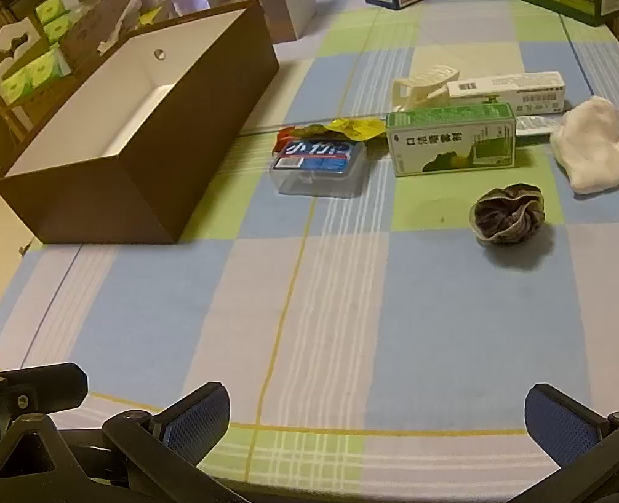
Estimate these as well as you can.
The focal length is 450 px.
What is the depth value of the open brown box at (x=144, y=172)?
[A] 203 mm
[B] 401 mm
B
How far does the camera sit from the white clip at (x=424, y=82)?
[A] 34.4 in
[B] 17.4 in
B
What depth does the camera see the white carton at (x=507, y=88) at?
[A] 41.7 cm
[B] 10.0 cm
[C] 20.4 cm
A
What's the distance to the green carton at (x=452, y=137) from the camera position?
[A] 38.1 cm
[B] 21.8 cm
A
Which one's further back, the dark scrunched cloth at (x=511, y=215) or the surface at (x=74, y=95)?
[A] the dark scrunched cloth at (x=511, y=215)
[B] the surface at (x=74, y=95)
B
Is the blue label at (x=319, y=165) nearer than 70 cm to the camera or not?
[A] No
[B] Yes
B
